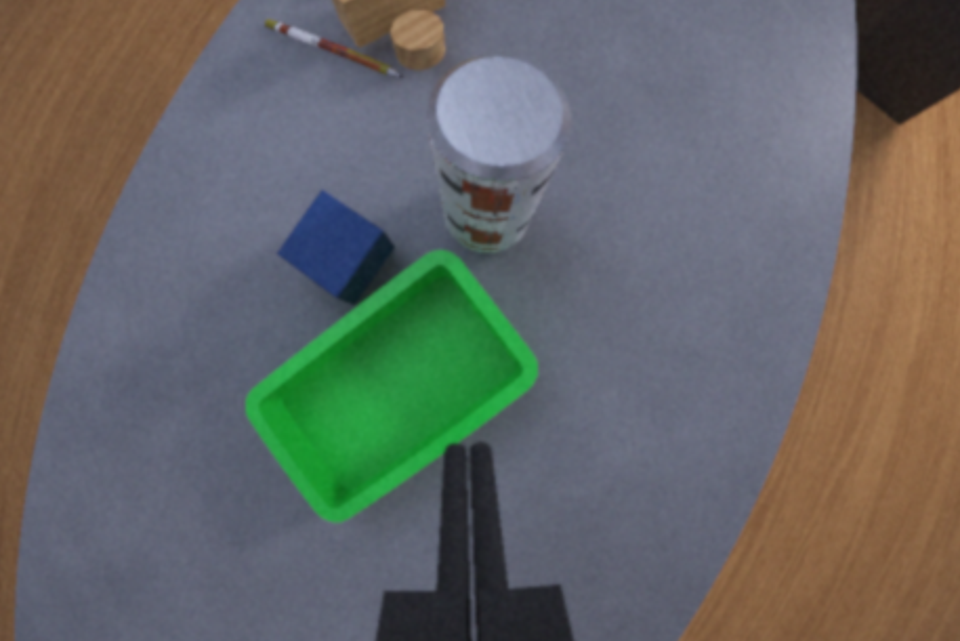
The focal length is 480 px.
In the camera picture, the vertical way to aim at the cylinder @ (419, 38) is up.
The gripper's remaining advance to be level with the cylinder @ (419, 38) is 16 cm.
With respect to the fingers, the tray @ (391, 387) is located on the left.
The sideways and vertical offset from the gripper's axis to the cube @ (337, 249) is 7 cm left and 6 cm up.
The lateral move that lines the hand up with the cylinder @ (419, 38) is 3 cm left.
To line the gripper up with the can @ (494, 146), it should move 1 cm right and 11 cm up.
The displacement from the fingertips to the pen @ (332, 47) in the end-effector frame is 9 cm left, 20 cm up and 18 cm forward.
